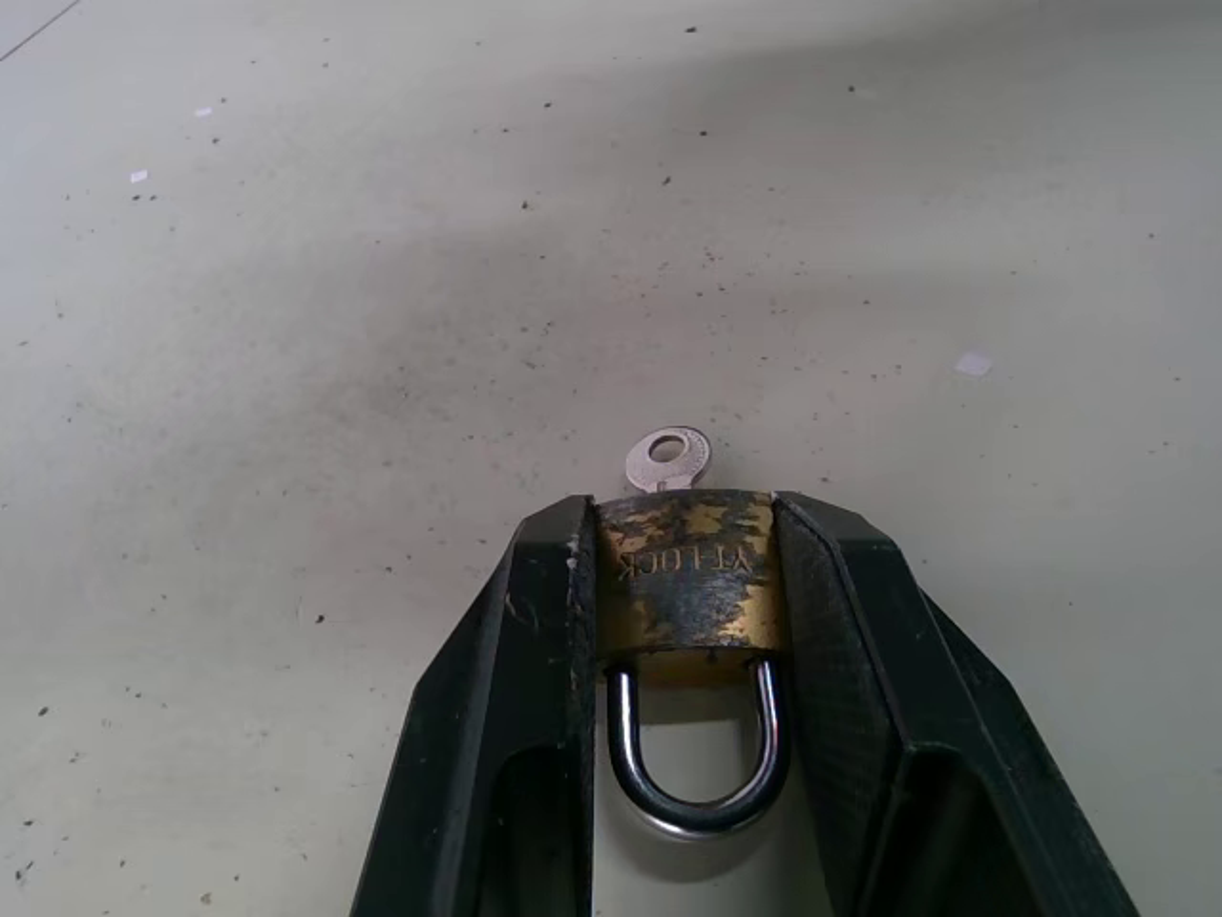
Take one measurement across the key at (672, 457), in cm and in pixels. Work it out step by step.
Real size ~ 1.3 cm
Edges: (624, 464), (711, 453)
Size in pixels = sqrt((711 - 624)**2 + (464 - 453)**2) = 88 px
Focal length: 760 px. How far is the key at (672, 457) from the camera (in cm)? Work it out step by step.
Depth = focal length * real size / size in pixels = 760 * 1.3 / 88 = 11.2 cm
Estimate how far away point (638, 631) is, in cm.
8.8
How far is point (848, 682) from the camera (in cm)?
6.7
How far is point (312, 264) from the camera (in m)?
0.156
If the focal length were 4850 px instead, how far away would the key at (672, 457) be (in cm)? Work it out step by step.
Depth = focal length * real size / size in pixels = 4850 * 1.3 / 88 = 71.6 cm
